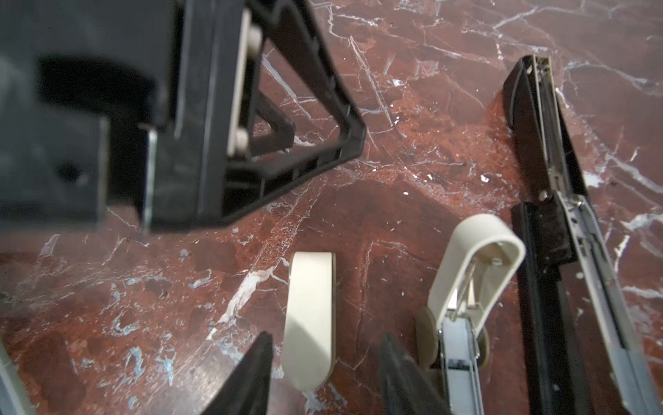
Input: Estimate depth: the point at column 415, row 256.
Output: Approximately 16.0 centimetres.
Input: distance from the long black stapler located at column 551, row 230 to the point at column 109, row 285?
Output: Approximately 28.5 centimetres.
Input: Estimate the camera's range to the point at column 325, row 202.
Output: Approximately 18.0 centimetres.
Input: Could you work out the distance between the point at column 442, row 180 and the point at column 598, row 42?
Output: Approximately 26.7 centimetres.
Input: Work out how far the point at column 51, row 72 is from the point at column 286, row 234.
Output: Approximately 14.1 centimetres.
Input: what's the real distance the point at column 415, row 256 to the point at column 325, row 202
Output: Approximately 7.4 centimetres.
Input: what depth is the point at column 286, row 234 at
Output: Approximately 16.9 centimetres.
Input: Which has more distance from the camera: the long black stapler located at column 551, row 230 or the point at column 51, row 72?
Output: The long black stapler located at column 551, row 230.
